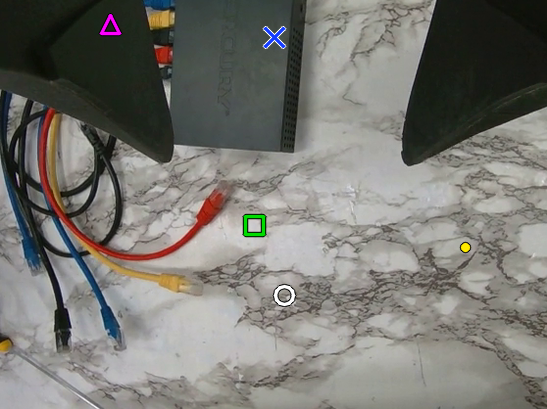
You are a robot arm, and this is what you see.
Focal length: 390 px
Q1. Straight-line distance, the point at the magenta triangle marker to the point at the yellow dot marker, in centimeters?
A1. Approximately 24cm.

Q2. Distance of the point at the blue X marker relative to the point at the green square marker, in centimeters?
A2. I'd say 14cm.

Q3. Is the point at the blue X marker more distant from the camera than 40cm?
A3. nope

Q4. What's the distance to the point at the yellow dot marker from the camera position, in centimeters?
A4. 25cm, roughly.

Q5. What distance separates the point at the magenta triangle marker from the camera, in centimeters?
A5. About 9cm from the camera.

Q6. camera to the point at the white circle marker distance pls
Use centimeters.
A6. 31cm.

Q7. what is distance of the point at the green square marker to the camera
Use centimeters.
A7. Roughly 31cm from the viewpoint.

